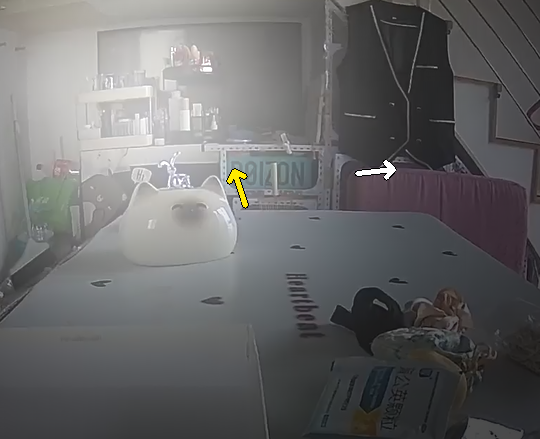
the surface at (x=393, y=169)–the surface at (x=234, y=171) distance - 0.61m
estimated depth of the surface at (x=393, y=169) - 1.95m
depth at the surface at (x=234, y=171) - 2.08m
